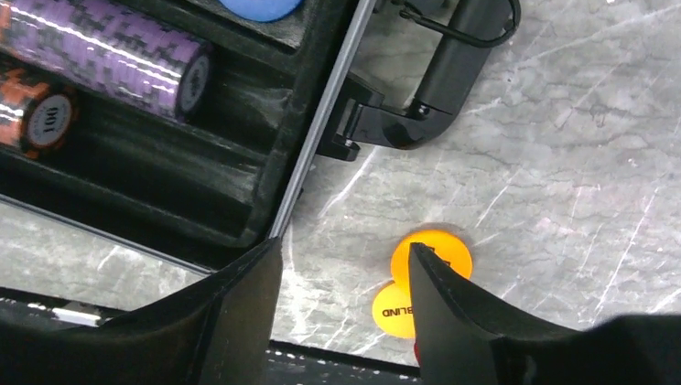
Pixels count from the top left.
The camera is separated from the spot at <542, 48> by 0.193 m.
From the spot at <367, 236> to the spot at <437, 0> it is 0.134 m.
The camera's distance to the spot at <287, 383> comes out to 0.297 m.
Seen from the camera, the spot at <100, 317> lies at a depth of 0.283 m.
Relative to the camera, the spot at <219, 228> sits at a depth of 0.206 m.
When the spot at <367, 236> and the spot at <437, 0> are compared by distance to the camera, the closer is the spot at <437, 0>.
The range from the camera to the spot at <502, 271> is 0.246 m.
